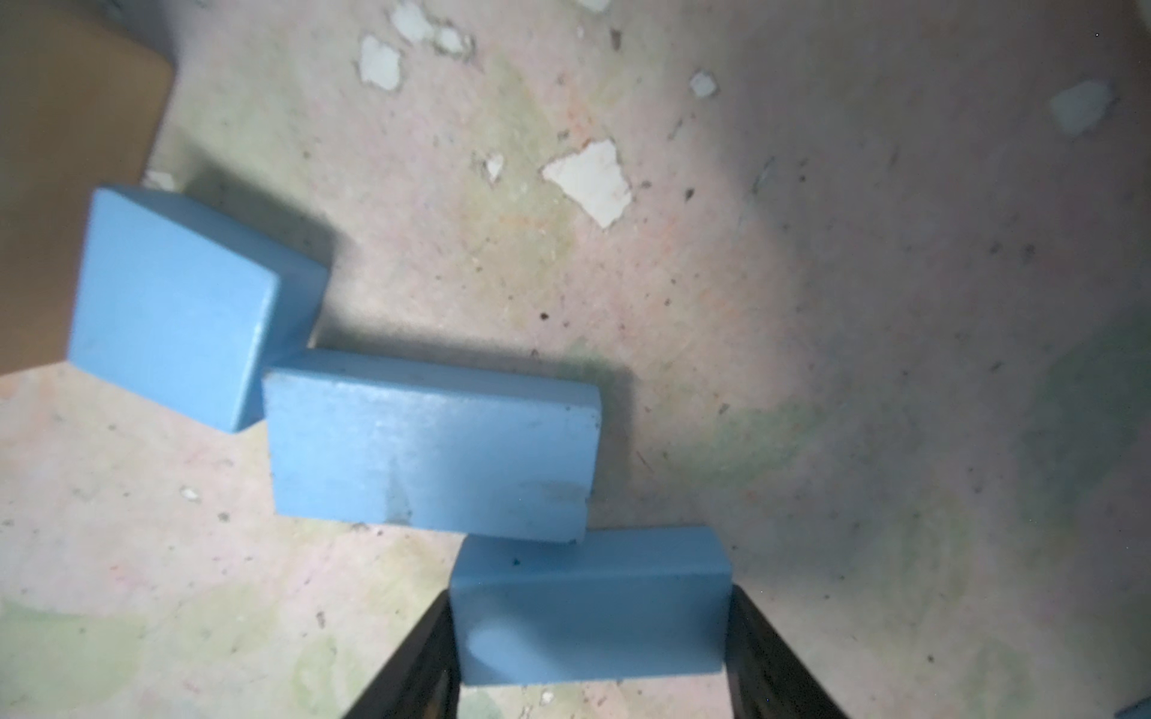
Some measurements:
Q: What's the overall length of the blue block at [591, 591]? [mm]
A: roughly 58 mm
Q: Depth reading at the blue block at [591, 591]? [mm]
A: roughly 84 mm
